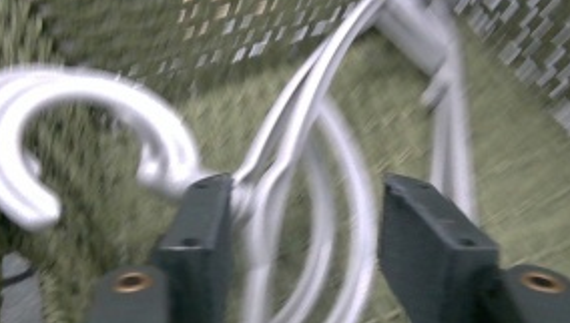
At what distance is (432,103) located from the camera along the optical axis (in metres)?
0.25

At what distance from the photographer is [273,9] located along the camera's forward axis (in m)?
0.27

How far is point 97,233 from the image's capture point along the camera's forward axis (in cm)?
20.5

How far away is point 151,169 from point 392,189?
0.08 meters

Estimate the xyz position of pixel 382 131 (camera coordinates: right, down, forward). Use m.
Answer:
(0.055, -0.017, 0.249)

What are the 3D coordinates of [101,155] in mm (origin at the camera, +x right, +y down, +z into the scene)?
(-109, -4, 255)

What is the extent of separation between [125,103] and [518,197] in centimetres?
18.9

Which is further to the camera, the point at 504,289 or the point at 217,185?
the point at 217,185

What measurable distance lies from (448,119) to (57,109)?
0.655 feet

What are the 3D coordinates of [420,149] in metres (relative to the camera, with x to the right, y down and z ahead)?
(0.074, -0.006, 0.240)

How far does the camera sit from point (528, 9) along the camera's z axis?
0.790 ft

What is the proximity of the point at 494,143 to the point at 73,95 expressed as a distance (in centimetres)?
20.6

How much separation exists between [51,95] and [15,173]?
0.105 ft

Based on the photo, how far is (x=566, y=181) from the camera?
0.724 ft

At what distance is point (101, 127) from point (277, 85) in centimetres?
11.3

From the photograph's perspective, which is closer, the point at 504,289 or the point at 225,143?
the point at 504,289

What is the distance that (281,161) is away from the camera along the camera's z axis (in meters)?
0.16

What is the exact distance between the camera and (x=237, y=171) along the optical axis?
23.0 cm

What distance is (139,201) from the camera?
0.24 m

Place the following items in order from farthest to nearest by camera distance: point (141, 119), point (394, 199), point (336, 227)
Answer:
point (336, 227), point (141, 119), point (394, 199)

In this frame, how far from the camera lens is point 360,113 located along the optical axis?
25.7 cm

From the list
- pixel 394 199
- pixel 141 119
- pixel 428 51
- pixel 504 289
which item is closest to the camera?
pixel 504 289
